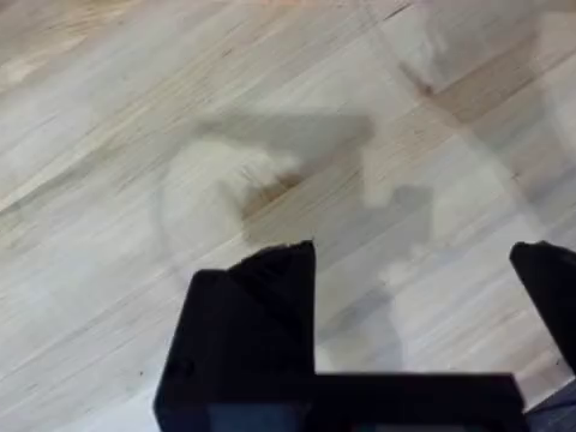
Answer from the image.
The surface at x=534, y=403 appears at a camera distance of 47.9 cm.
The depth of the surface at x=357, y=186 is 45.3 cm.
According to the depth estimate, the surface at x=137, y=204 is 45.1 cm from the camera.
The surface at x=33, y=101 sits 44.0 cm from the camera.
